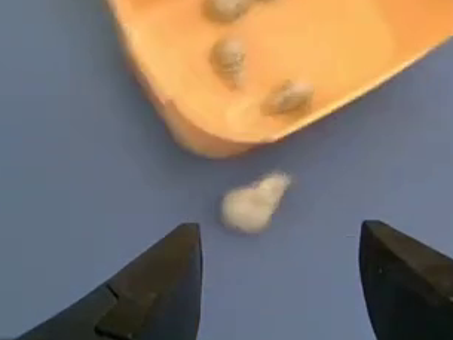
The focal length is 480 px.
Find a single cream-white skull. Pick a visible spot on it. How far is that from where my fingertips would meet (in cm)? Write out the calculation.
Where the fingertips would meet: at (280, 253), depth ≈ 10.9 cm
Single cream-white skull: at (256, 202), depth ≈ 21.0 cm
Forward = object depth - fingertip depth = 21.0 - 10.9 = 10.1 cm
Right of the fingertips ≈ -0.1 cm
Down from the fingertips ≈ -0.5 cm
Distance = √(forward² + right² + down²) = √(10.1² + (-0.1)² + (-0.5)²) = 10.1 cm
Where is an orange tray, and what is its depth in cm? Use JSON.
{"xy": [339, 54], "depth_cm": 25.9}
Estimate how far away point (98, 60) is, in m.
0.230
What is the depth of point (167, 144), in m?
0.227
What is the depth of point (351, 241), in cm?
23.6
